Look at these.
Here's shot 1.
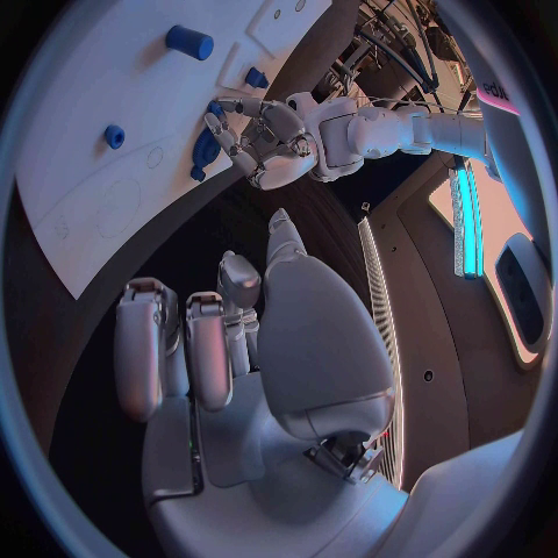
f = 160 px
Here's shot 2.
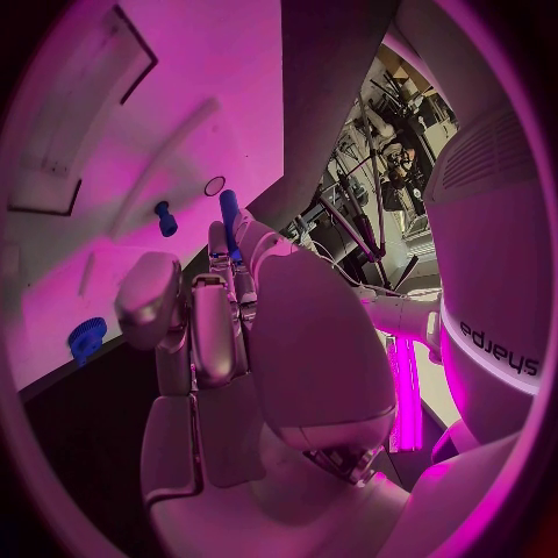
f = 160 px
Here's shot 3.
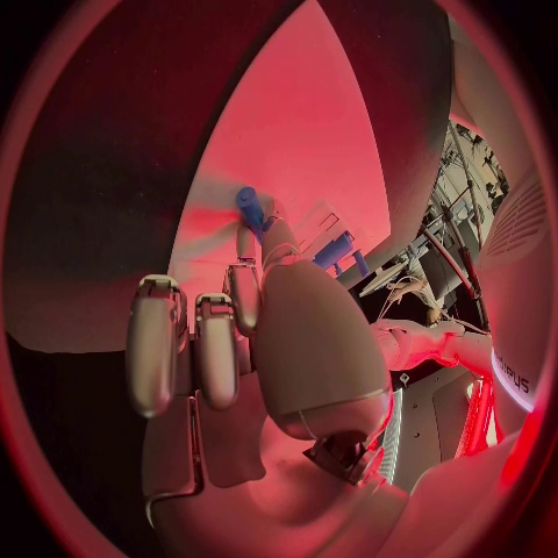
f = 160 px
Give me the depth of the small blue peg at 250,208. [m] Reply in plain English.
From where the picture was taken, the small blue peg at 250,208 is about 0.10m away.
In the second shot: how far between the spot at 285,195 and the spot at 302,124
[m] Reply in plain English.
The distance separating the spot at 285,195 and the spot at 302,124 is roughly 0.18m.
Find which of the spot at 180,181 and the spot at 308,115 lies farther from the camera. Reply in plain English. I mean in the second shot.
Of the spot at 180,181 and the spot at 308,115, the more remote from the camera is the spot at 308,115.
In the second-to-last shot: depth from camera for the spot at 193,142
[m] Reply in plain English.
In camera coordinates, the spot at 193,142 has a depth of 0.08m.
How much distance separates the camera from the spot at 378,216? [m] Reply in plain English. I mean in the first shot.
By my estimate, the spot at 378,216 is 2.39m from the camera.
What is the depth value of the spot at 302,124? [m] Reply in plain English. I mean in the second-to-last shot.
The distance between the lens and the spot at 302,124 is 0.15m.
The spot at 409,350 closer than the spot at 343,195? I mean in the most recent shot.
No
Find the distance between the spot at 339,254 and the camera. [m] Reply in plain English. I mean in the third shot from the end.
The camera is separated from the spot at 339,254 by 1.59m.
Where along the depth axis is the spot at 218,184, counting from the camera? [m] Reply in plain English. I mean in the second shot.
The spot at 218,184 is at a depth of 0.14m.
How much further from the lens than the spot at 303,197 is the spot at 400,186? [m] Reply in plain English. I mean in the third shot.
The depth gap between the spot at 303,197 and the farther spot at 400,186 is 0.04m.
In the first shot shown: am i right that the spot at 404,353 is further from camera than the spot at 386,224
No
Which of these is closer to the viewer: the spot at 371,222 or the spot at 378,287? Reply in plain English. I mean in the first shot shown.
Looking at the spot at 371,222 and the spot at 378,287, what sits nearer the lens is the spot at 378,287.
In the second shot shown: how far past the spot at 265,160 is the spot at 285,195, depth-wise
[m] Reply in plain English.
Taking the spot at 265,160 as the reference, the spot at 285,195 is farther away by 0.16m.
